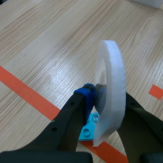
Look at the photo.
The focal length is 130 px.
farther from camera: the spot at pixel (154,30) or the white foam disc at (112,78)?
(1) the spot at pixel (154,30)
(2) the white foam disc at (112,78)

(1) the spot at pixel (154,30)

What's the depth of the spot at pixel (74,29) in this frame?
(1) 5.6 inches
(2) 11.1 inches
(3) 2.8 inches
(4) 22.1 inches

(2) 11.1 inches

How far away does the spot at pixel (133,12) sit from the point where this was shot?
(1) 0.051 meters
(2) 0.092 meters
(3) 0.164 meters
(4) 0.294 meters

(4) 0.294 meters

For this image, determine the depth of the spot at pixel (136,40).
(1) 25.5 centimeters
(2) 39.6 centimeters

(1) 25.5 centimeters

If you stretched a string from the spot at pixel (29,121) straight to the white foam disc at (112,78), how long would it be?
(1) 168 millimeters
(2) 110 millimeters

(1) 168 millimeters

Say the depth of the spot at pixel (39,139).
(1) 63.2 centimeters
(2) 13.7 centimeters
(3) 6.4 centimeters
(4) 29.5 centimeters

(3) 6.4 centimeters

